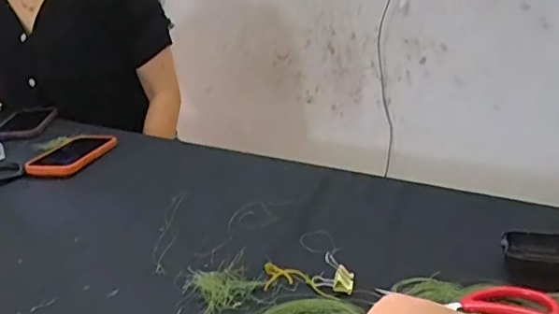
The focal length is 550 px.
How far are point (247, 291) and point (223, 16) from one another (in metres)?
1.29

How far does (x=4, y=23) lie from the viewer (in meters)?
1.05

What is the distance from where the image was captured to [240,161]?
29.22 inches

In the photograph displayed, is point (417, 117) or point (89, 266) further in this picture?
point (417, 117)

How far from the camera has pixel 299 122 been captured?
1.59 metres

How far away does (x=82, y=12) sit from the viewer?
107.4cm

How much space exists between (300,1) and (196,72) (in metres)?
0.51

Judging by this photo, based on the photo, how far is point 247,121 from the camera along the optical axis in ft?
5.77

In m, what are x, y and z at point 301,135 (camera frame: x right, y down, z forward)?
(0.064, -0.061, 1.599)

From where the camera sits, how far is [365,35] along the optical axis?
1.32 metres

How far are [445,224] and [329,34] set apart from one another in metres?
0.89

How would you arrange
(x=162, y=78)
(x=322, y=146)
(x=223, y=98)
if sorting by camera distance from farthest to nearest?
1. (x=223, y=98)
2. (x=322, y=146)
3. (x=162, y=78)

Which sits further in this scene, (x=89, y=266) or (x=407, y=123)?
(x=407, y=123)

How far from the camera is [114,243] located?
57.3 centimetres

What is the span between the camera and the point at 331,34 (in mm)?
1394

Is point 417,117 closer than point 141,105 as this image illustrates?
No

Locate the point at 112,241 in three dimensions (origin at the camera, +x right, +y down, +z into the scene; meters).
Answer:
(-0.175, 0.089, 0.578)

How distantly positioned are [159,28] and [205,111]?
30.08 inches

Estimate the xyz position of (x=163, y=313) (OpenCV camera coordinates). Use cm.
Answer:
(-9.7, 13.1, 46.0)

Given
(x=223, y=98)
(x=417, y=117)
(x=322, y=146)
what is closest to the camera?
(x=417, y=117)

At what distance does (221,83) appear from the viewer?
1.76 meters

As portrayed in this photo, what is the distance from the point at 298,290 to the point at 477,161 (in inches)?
36.67

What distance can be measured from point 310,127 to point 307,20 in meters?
0.30
